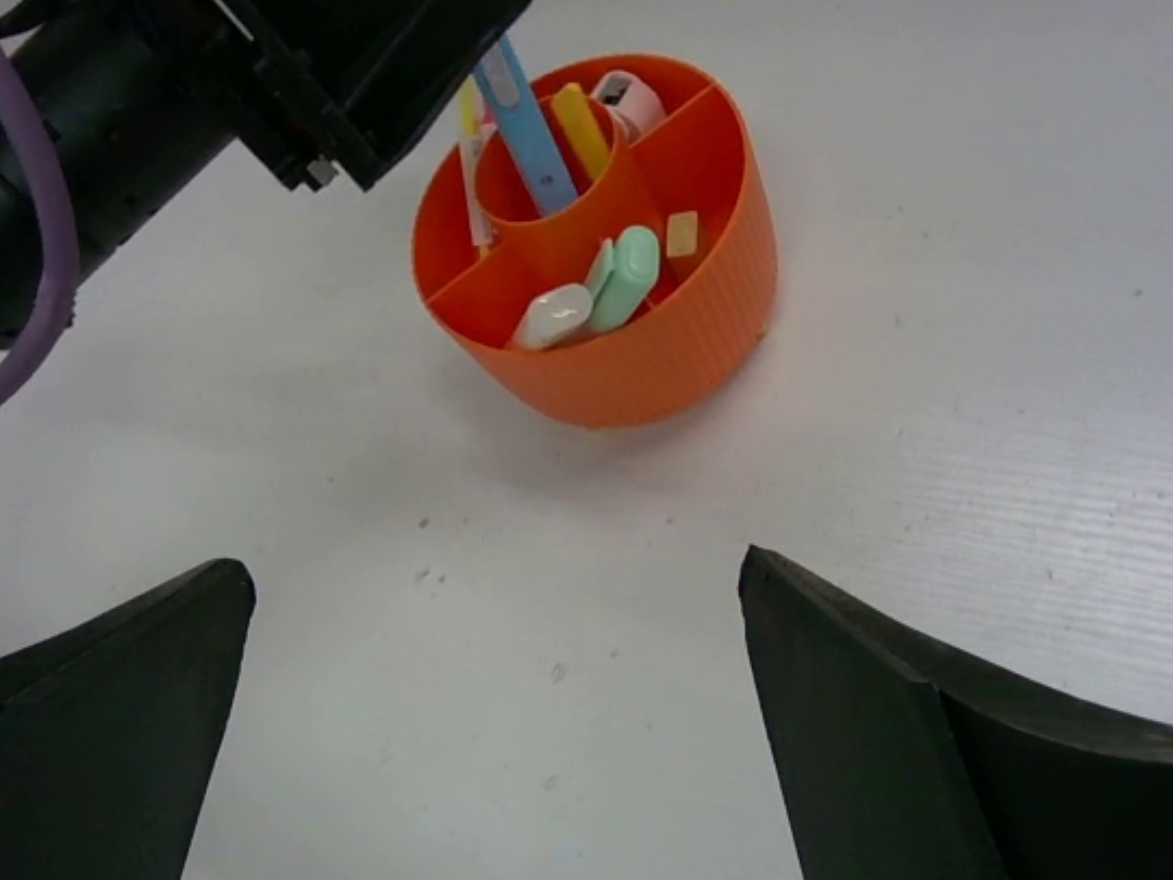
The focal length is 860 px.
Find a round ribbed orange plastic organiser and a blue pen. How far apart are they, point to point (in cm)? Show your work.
Round ribbed orange plastic organiser: pixel (700, 324), depth ≈ 32.9 cm
Blue pen: pixel (502, 81), depth ≈ 31.1 cm
Difference across the image ≈ 11.4 cm
Depth difference = 32.9 − 31.1 = 1.8 cm
Distance = √(difference across the image² + depth difference²) = √(11.4² + 1.8²) = 11.5 cm
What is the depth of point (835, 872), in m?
0.106
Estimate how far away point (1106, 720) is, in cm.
7.6
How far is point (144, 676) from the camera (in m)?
0.108
